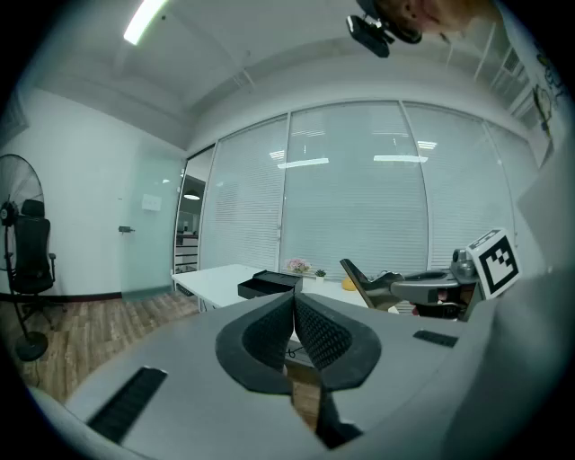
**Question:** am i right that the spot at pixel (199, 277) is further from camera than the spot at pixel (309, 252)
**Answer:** No.

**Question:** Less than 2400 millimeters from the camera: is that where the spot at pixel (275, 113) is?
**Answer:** Yes.

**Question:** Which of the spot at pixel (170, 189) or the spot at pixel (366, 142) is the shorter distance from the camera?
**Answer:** The spot at pixel (366, 142).

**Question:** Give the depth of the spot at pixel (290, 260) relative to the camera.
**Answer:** 944 millimeters.

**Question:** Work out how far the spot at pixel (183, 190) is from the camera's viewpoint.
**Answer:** 1970 millimeters.

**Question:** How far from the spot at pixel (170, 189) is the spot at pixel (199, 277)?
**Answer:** 1936 millimeters.

